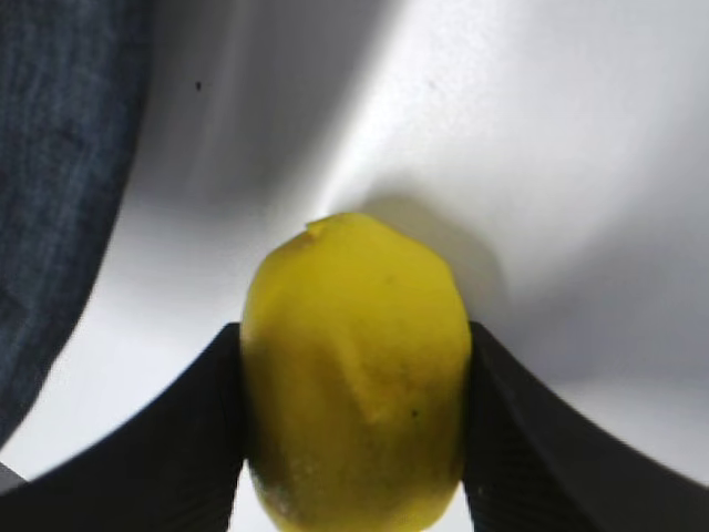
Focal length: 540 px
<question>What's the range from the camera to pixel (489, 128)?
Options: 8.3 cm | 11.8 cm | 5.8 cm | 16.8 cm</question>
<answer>11.8 cm</answer>
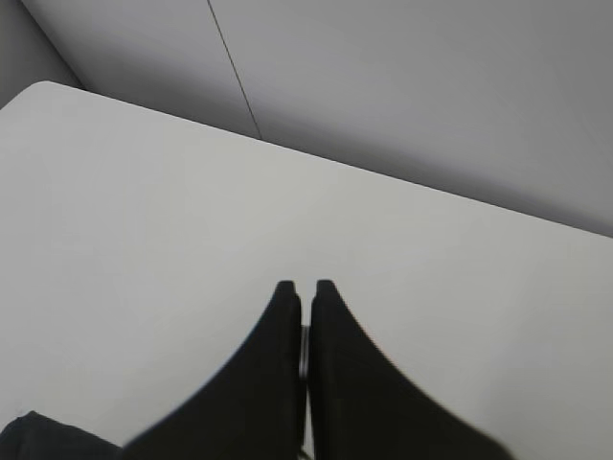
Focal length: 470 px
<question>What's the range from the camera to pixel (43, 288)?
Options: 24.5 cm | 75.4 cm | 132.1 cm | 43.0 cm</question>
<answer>43.0 cm</answer>
